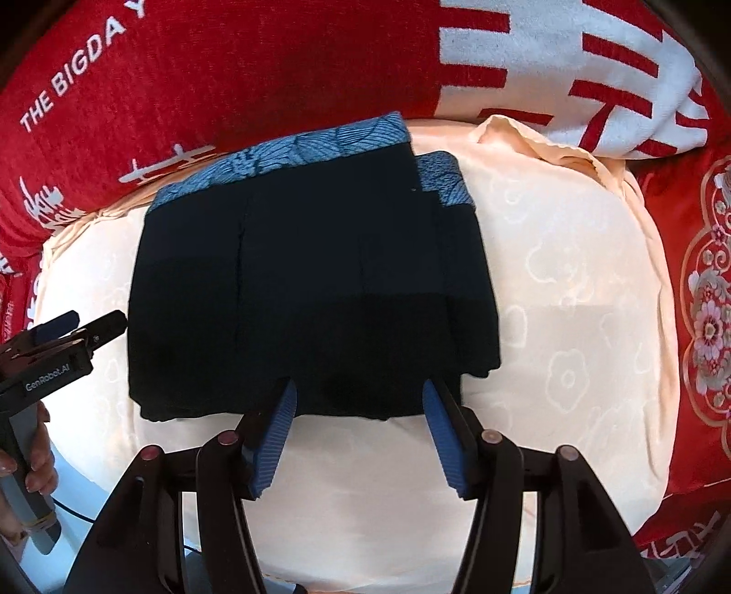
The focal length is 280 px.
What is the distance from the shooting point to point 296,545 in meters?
0.185

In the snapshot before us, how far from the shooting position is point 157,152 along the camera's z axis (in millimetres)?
191

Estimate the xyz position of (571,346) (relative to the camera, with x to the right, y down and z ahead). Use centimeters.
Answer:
(16.0, 2.5, 17.1)

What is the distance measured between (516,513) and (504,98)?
0.836ft

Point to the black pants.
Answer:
(311,293)

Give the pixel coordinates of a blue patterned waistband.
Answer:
(293, 151)

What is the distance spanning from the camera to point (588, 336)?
0.169m

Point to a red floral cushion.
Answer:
(704,293)

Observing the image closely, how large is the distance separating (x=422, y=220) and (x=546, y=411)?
16.1 cm

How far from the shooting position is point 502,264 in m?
0.190

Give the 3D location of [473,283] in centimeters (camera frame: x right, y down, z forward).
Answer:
(6.4, -1.7, 15.3)

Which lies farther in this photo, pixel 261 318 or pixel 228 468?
pixel 261 318

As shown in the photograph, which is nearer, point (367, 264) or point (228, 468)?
point (228, 468)

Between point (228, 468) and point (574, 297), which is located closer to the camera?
point (228, 468)

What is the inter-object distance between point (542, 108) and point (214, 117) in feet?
0.911

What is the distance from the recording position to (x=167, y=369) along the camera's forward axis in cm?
16.6

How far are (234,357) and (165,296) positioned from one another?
74 millimetres

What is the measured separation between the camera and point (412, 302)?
0.485 ft

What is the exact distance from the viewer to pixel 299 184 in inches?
6.27

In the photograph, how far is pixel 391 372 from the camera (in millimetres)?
145
